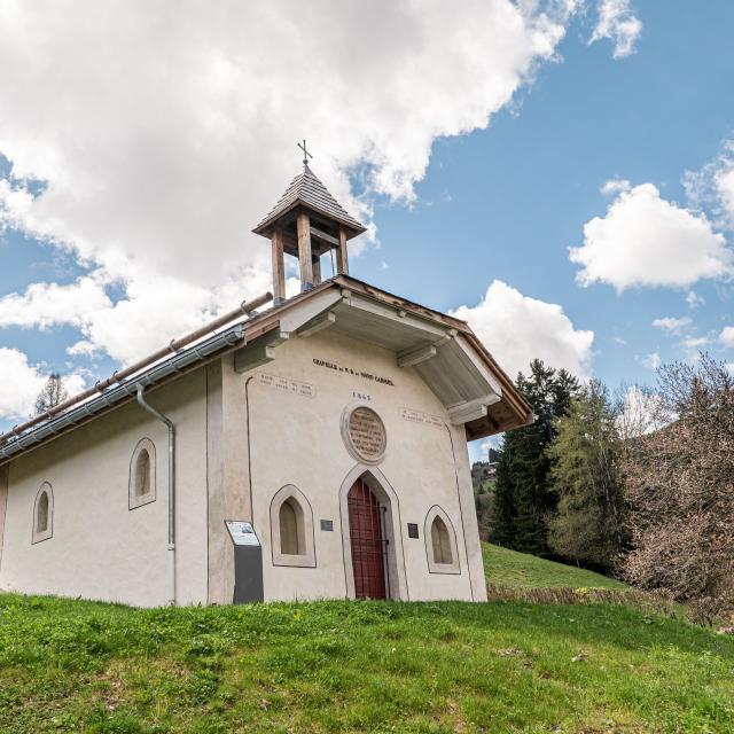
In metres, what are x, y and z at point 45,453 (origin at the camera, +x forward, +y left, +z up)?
(19.19, 7.74, -2.08)

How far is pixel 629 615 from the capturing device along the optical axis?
46.2 ft

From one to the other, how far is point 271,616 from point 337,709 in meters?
2.58

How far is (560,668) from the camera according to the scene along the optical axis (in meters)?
9.23

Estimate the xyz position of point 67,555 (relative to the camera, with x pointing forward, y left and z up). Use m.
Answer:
(17.34, 6.52, -4.10)

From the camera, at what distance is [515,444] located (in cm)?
5266

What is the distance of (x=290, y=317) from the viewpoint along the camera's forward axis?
1405 cm

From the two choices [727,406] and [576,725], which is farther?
[727,406]

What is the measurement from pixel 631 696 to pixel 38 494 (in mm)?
15108

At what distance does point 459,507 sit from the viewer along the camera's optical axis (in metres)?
18.1

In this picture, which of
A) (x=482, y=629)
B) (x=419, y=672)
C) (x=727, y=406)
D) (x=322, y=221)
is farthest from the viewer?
(x=727, y=406)

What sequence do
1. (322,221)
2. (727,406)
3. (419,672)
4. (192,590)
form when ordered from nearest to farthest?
(419,672) < (192,590) < (322,221) < (727,406)

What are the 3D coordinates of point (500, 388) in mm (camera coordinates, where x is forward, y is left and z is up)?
(18438, -3088, -490)

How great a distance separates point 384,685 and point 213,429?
703cm

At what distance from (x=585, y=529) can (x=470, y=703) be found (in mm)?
39711

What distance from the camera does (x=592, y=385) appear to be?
5088 cm

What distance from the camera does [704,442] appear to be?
832 inches

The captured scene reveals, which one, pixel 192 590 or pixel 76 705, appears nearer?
pixel 76 705

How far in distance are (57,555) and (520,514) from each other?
37.7m

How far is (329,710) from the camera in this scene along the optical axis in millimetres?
7305

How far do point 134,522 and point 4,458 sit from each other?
5863 mm

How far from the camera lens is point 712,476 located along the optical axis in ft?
67.1
